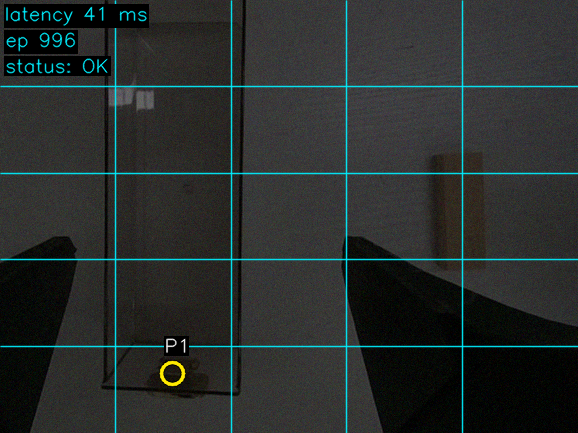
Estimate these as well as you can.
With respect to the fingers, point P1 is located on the left.
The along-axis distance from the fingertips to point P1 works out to 10 millimetres.
